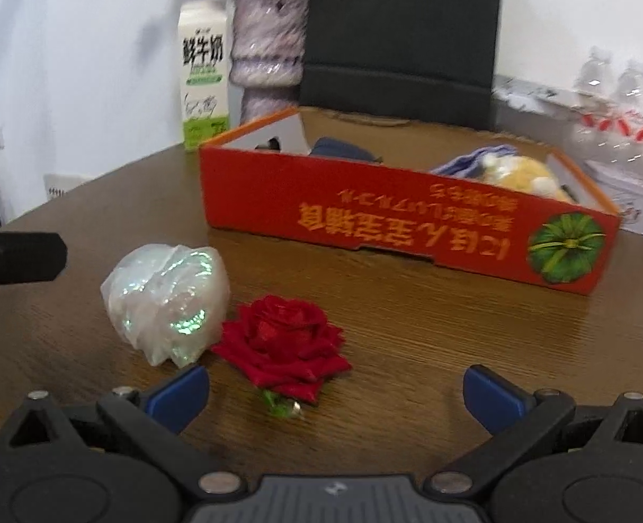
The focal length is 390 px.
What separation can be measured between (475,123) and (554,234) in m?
0.25

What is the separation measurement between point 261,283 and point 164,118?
2.212ft

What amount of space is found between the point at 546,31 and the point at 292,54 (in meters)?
0.38

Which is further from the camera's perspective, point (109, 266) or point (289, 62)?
point (289, 62)

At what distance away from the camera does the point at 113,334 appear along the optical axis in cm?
20.9

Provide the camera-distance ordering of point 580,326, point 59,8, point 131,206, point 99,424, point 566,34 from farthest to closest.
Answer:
point 59,8 → point 566,34 → point 131,206 → point 580,326 → point 99,424

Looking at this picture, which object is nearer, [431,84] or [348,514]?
[348,514]

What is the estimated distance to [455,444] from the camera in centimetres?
15.4

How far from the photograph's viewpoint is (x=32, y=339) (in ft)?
0.65

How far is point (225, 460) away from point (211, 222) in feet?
0.73

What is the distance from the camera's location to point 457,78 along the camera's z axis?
1.397 feet

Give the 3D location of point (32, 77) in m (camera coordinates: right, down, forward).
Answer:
(-0.917, -0.589, 0.893)

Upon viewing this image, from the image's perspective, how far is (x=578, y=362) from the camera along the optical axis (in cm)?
19.6

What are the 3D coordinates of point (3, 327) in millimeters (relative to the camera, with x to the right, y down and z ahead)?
(-220, 43, 204)

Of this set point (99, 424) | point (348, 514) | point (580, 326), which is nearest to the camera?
point (348, 514)

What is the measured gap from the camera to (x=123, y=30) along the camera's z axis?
2.316 feet

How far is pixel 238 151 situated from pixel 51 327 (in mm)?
183

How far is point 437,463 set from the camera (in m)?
0.14

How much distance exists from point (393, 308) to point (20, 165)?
1.50 metres

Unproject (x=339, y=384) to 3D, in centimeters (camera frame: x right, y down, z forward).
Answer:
(0.9, 6.0, 18.6)

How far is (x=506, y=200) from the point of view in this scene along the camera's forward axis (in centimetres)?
24.3

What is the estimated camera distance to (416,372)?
0.20 meters

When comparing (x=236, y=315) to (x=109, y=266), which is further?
(x=109, y=266)
